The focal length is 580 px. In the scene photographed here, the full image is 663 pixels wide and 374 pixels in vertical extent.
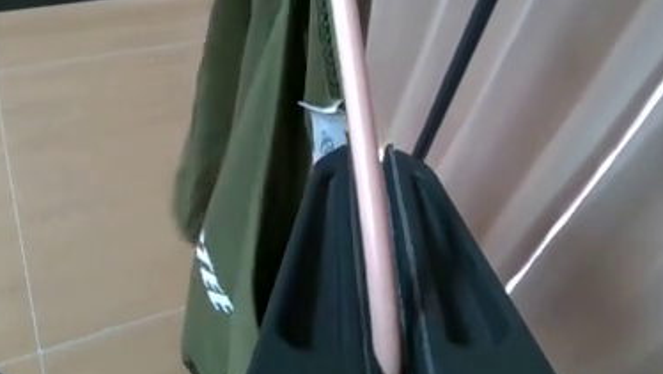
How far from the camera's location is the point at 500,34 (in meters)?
0.854

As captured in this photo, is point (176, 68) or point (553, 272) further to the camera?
point (176, 68)

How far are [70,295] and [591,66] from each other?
3.189ft

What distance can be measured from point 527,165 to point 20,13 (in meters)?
1.448

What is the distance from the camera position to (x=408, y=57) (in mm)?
1046

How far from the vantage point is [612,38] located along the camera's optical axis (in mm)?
633

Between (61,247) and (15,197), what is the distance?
0.176 meters

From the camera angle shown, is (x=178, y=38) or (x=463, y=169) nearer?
(x=463, y=169)

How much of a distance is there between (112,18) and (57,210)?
0.650 metres

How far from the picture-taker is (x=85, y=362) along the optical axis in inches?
40.09

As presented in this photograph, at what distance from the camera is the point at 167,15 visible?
162.2 centimetres

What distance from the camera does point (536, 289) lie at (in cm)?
93.9

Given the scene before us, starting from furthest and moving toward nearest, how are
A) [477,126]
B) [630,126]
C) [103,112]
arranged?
[103,112], [477,126], [630,126]

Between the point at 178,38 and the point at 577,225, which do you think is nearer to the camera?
the point at 577,225

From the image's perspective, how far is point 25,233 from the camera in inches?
46.01

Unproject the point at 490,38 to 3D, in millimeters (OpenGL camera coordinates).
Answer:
(242, 227, -881)

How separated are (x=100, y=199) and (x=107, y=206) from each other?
1.08 inches

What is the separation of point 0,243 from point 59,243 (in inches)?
4.55

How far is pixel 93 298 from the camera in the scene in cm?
109.4

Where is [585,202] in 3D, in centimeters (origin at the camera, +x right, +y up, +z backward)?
(34.3, -2.2, -77.7)

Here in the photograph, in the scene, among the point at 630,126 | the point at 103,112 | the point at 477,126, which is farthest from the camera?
the point at 103,112

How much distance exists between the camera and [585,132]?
72.5 cm

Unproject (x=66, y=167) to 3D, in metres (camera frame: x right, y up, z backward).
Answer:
(-0.593, 0.043, -1.279)
